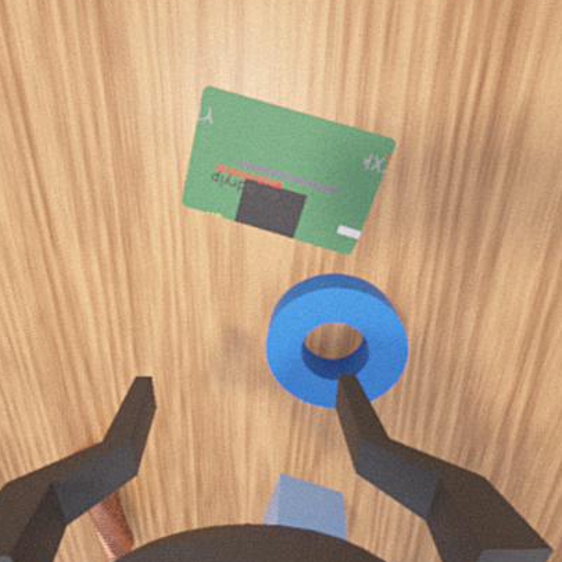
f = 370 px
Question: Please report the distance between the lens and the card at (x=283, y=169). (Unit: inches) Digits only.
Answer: 6.6

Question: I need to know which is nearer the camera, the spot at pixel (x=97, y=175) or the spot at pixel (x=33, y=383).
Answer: spot at pixel (x=97, y=175)

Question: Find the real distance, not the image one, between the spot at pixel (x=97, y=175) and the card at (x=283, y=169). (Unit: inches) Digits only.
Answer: 3.6

